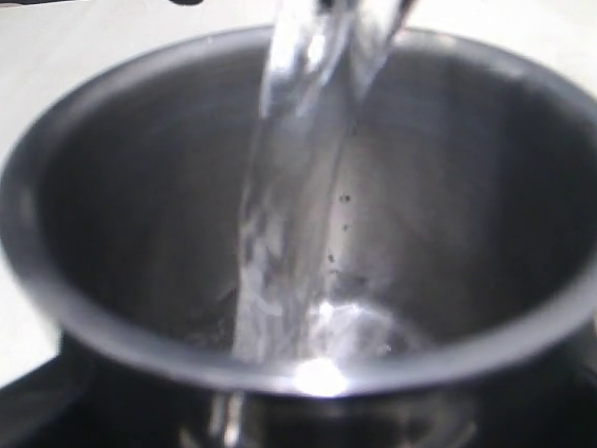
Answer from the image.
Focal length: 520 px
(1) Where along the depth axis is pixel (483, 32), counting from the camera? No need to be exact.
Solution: around 35 centimetres
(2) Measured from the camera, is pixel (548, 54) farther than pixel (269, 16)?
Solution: no
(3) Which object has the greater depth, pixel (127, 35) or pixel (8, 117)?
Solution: pixel (127, 35)
